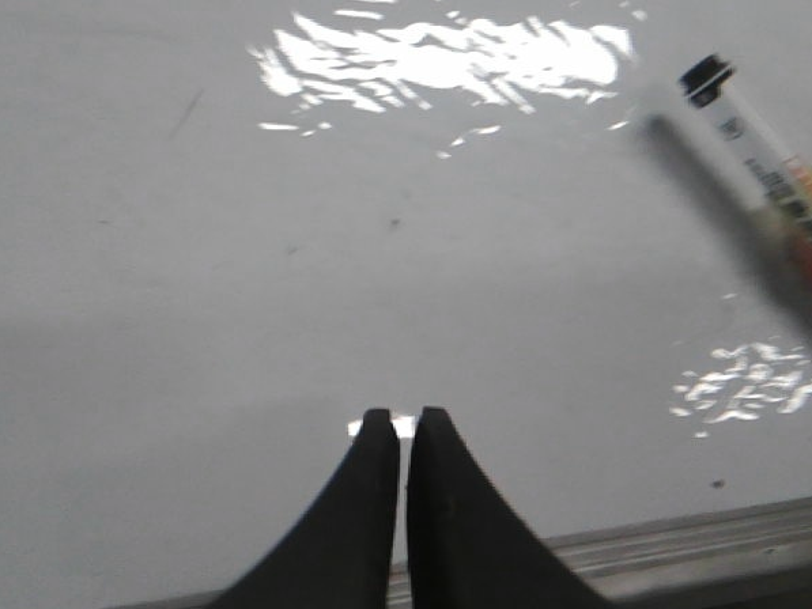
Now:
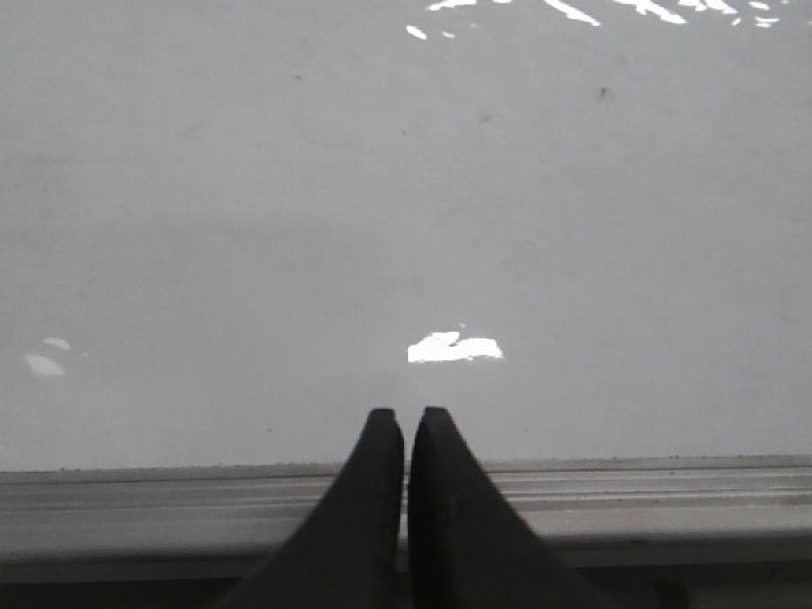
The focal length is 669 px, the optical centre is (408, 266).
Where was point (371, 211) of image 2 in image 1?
[185, 344]
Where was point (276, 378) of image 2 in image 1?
[91, 523]
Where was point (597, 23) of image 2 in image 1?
[383, 165]
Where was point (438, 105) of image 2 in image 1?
[246, 240]
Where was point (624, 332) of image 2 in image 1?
hidden
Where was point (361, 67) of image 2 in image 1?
[169, 210]
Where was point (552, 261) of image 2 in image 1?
[361, 376]
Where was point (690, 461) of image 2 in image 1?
hidden
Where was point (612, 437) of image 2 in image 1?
hidden
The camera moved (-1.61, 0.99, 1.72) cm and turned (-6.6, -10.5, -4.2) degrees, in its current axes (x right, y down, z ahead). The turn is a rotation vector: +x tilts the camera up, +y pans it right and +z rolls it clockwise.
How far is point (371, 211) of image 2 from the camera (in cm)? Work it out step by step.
In image 1: (185, 344)
Lens distortion: small
Without the rotation = (185, 344) rotated by (6.6, 10.5, 4.2) degrees = (314, 253)
Disparity in x = 314 − 371 = -57 px
Pixels from centre = 314 − 408 = -94 px
Depth = (focal length × move right − pixels from centre × move ahead) / disparity = (669 × (-1.61) − (-94) × 1.72) / (-57) = (-1077.09 − (-161.68)) / (-57) = -915.41 / (-57) = 16.1 cm
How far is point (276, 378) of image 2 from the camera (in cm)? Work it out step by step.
In image 1: (91, 523)
Lens distortion: small
Without the rotation = (91, 523) rotated by (6.6, 10.5, 4.2) degrees = (225, 407)
Disparity in x = 225 − 276 = -51 px
Pixels from centre = 225 − 408 = -183 px
Depth = (focal length × move right − pixels from centre × move ahead) / disparity = (669 × (-1.61) − (-183) × 1.72) / (-51) = (-1077.09 − (-314.76)) / (-51) = -762.33 / (-51) = 14.9 cm
